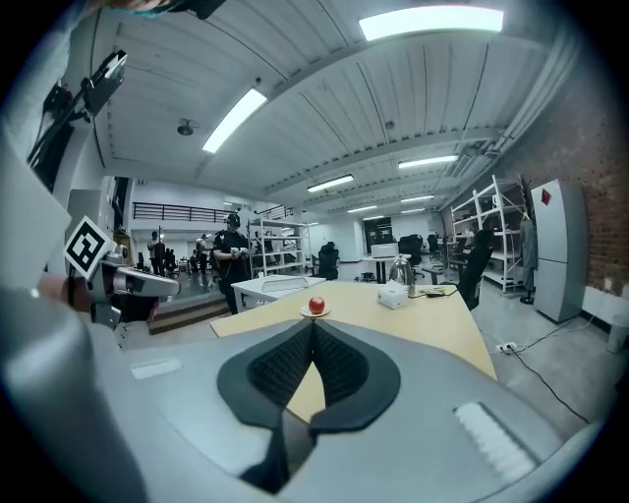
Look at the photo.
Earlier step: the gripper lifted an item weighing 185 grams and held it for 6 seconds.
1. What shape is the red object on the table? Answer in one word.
Round
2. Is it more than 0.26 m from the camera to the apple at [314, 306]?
yep
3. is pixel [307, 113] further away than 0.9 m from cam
yep
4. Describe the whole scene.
A gripper with dark, ridged fingers points towards a pale wooden table in a large workshop-like room. Several objects rest on the table, and there are shelves, chairs and people further back. Long bright lights hang from the ceiling, and part of the right wall is brick.
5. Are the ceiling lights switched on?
Yes, the ceiling lights are on.
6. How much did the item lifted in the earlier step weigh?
The item weighed 185 grams.
